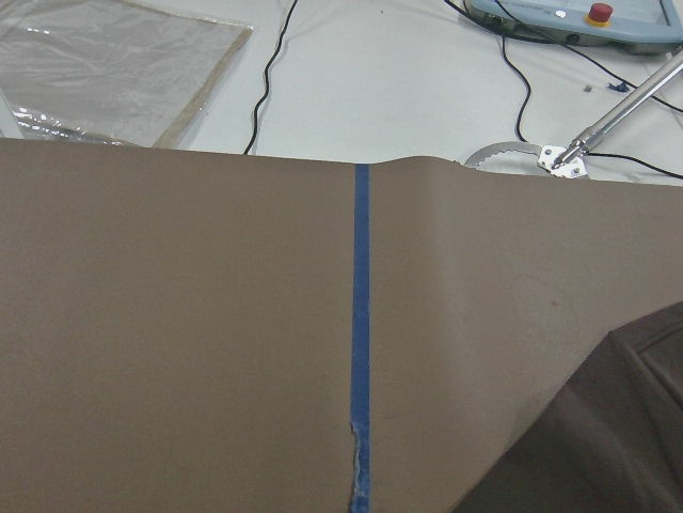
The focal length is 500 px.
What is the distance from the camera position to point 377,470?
0.797ft

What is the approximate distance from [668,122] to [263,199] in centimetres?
54.3

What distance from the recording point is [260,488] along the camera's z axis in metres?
0.235

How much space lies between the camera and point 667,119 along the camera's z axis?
2.014 feet

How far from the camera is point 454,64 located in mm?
655

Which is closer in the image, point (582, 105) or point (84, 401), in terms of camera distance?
point (84, 401)

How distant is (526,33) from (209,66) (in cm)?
44.3

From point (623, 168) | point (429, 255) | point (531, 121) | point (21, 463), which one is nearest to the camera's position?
point (21, 463)

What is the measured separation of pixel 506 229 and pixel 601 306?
77 millimetres

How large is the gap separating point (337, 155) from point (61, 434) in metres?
0.375

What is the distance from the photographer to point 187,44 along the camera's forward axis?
2.056 ft

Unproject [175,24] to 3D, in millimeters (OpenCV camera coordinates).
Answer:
(-220, -310, 654)

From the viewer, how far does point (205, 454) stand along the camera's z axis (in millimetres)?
242

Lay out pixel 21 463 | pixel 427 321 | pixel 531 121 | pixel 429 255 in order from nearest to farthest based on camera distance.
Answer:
1. pixel 21 463
2. pixel 427 321
3. pixel 429 255
4. pixel 531 121

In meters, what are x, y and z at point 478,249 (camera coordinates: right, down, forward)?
(0.091, -0.007, 0.332)

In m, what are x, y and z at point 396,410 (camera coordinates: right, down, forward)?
(0.029, 0.080, 0.262)

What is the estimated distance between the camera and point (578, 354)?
28.9 cm

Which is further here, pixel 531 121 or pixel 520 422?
pixel 531 121

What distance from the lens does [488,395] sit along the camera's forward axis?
0.270m

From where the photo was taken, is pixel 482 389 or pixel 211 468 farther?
pixel 482 389

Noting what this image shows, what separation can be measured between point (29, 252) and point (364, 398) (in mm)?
225

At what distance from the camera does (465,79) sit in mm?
637

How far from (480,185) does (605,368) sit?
152mm
